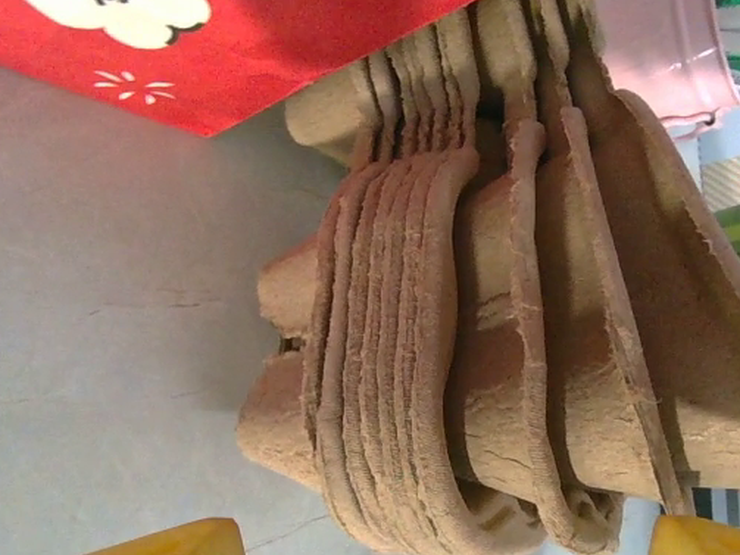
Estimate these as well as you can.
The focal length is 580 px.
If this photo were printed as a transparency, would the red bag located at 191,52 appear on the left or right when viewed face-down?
right
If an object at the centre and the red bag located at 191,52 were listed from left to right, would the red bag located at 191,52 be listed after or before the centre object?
before
